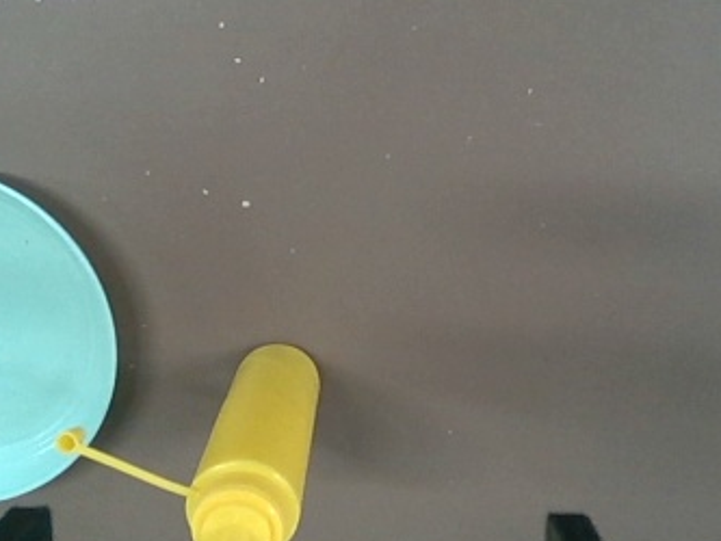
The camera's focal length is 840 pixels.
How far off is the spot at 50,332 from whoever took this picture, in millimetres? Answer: Estimated at 478 mm.
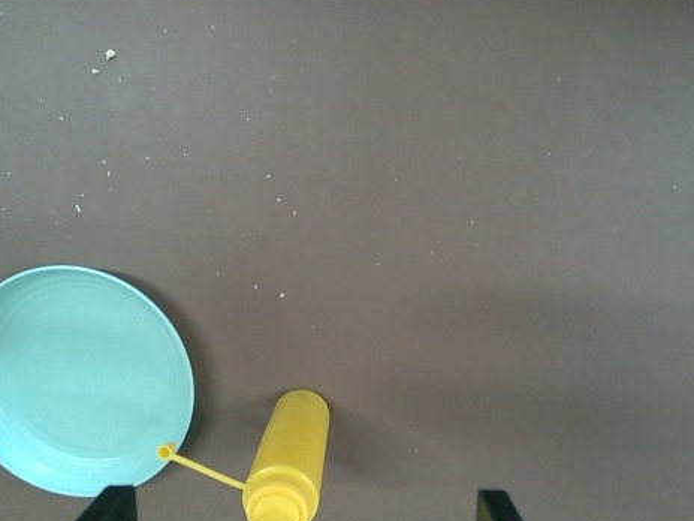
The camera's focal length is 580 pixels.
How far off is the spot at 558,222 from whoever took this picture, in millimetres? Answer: Estimated at 459 mm.
